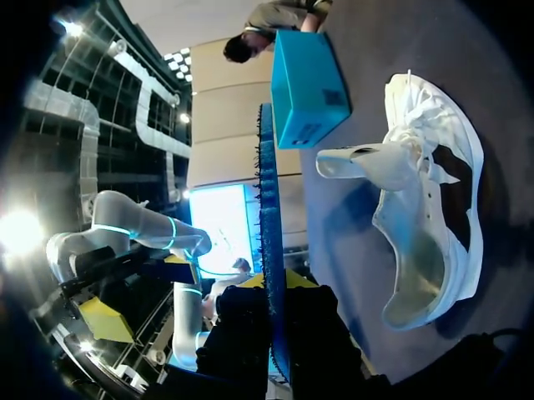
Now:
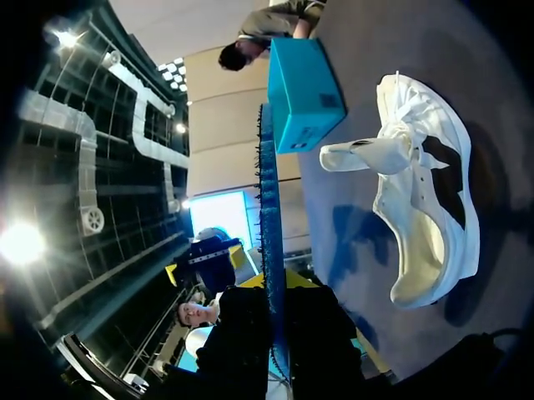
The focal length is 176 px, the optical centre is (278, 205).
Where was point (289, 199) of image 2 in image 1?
[290, 194]
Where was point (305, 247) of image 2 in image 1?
[303, 244]
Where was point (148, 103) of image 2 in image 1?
[153, 92]
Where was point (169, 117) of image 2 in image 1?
[174, 106]
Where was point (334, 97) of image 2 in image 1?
[339, 93]
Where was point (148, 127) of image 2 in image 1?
[151, 115]
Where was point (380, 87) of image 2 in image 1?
[388, 87]
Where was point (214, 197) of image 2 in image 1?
[214, 188]
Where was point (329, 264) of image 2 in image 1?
[326, 265]
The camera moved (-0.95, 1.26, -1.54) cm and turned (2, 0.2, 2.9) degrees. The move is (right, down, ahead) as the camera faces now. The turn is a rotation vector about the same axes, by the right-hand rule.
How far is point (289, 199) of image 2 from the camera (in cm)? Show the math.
Match in image 1: (290, 194)
Lens distortion: small
Without the rotation = (290, 194) rotated by (-2, -0.2, -2.9) degrees = (289, 200)
Parallax in y = 200 - 199 = 1 px, too small to triangulate
Estimated depth: about 203.5 cm
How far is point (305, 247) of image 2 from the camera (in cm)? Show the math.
Match in image 1: (303, 244)
Lens distortion: small
Without the rotation = (303, 244) rotated by (-2, -0.2, -2.9) degrees = (305, 249)
Parallax in y = 249 - 247 = 2 px, too small to triangulate
Estimated depth: about 219.6 cm
